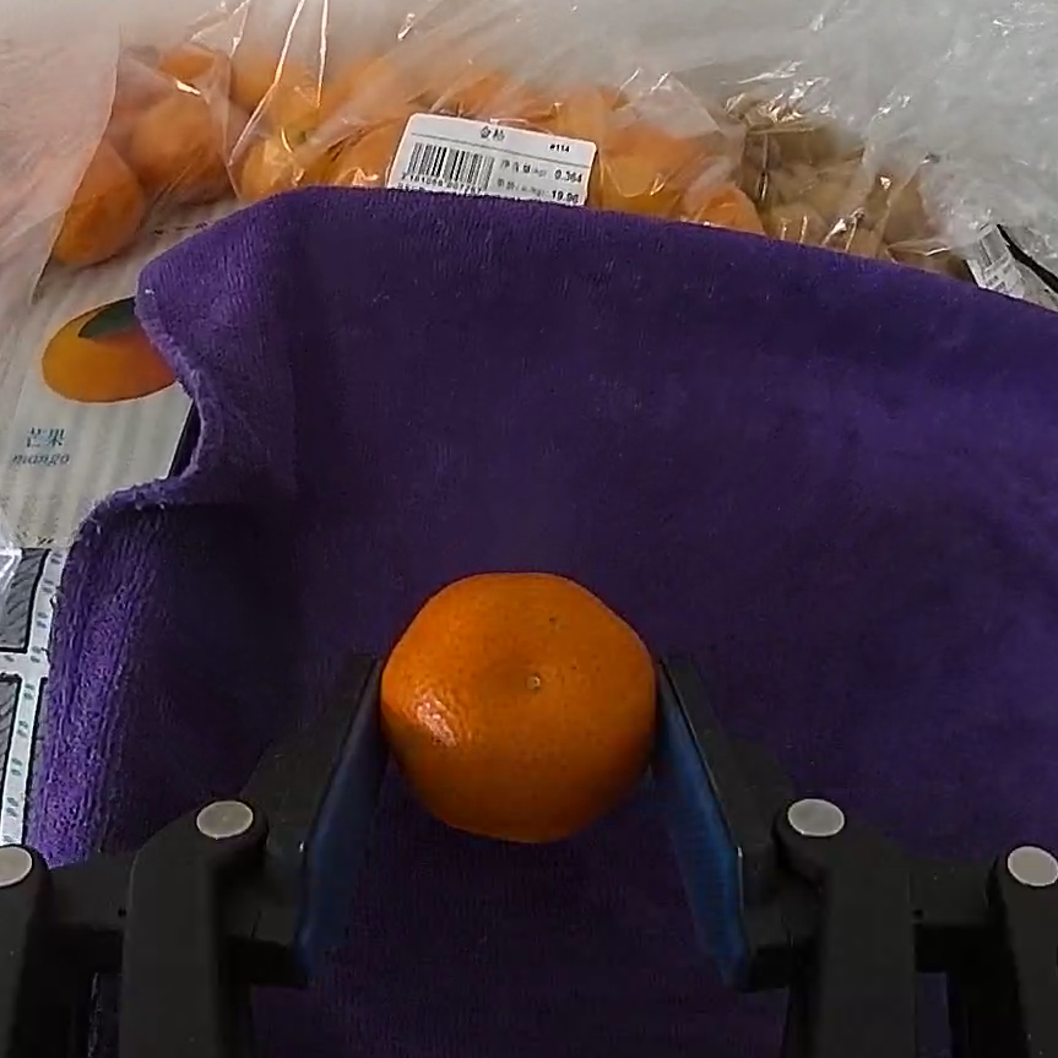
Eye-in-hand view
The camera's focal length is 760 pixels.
What gripper opening do I need for the orange at (519,707)?
Answer: approximately 3.9 centimetres
The purple towel at (928,520) and the orange at (519,707): which is further from the camera?
Answer: the purple towel
